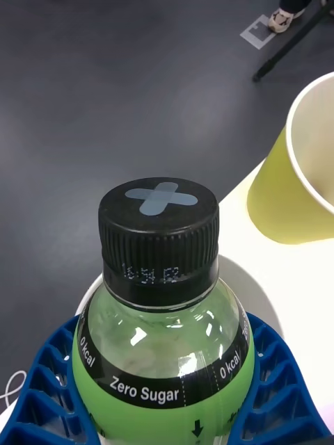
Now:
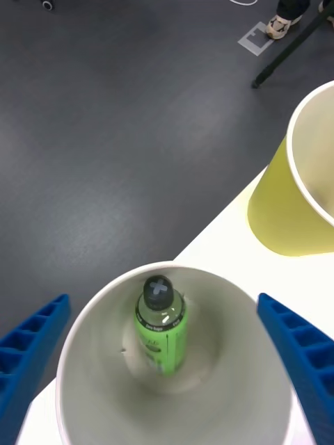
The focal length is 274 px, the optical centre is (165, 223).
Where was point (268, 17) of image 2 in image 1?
[271, 10]
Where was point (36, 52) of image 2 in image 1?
[37, 42]
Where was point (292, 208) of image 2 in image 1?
[290, 195]
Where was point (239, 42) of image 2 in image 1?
[241, 34]
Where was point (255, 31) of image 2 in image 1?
[258, 24]
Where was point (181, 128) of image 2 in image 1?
[182, 121]
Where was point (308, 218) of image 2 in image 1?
[305, 205]
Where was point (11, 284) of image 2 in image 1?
[12, 273]
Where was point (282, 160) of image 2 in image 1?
[281, 149]
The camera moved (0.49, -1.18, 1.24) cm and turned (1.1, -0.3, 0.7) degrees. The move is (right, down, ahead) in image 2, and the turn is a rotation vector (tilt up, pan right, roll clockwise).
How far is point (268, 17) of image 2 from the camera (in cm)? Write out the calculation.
Match in image 1: (271, 10)
Lens distortion: small
Without the rotation = (271, 10) rotated by (-1.1, 0.3, -0.7) degrees = (269, 17)
Shift in x = 269 - 268 = 1 px, too small to triangulate
Depth: about 164.2 cm
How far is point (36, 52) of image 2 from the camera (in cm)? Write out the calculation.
Match in image 1: (37, 42)
Lens distortion: small
Without the rotation = (37, 42) rotated by (-1.1, 0.3, -0.7) degrees = (38, 51)
Shift in x = 38 - 36 = 2 px, too small to triangulate
Depth: about 153.6 cm
